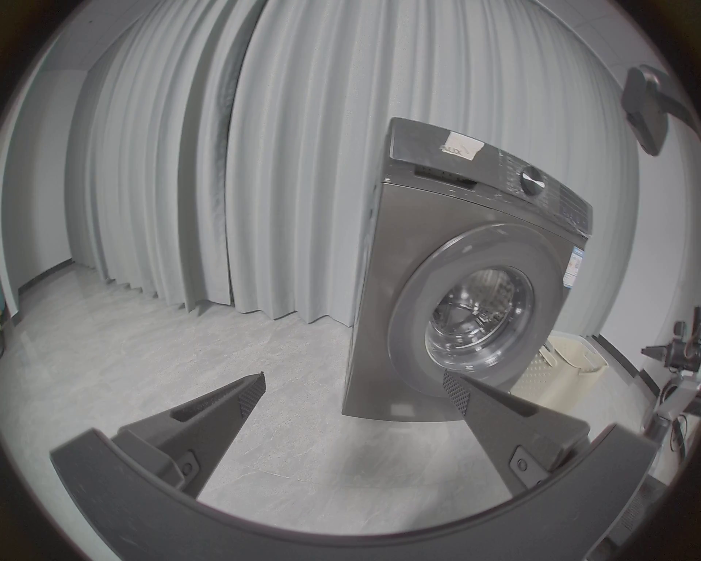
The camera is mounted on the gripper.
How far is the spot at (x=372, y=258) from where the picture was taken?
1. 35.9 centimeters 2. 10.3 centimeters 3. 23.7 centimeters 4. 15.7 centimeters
1
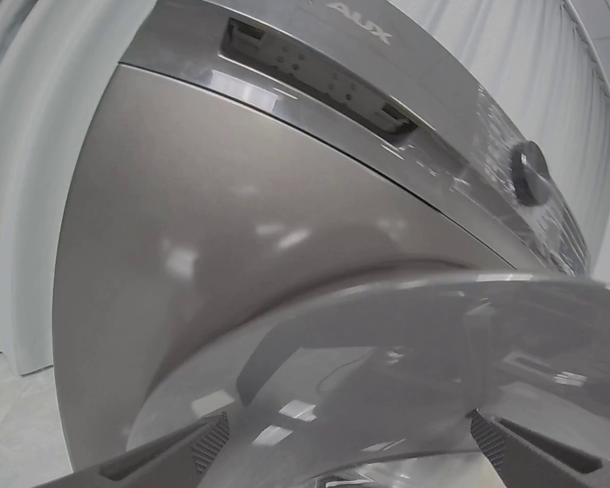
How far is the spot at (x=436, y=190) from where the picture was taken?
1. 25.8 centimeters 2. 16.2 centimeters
2
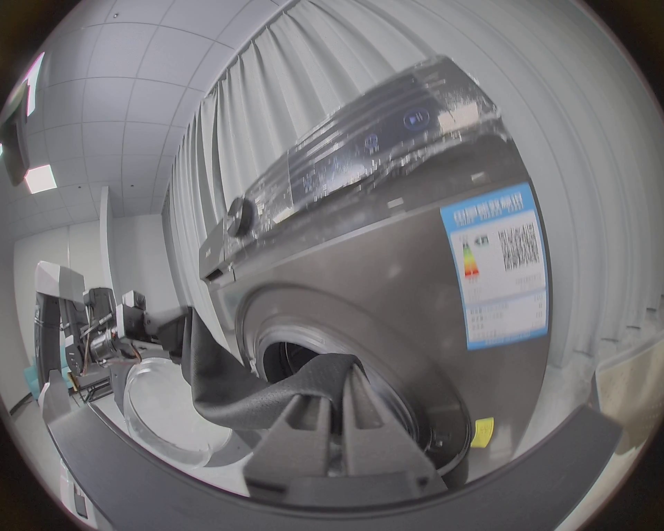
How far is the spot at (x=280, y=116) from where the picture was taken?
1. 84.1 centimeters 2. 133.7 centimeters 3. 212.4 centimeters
1
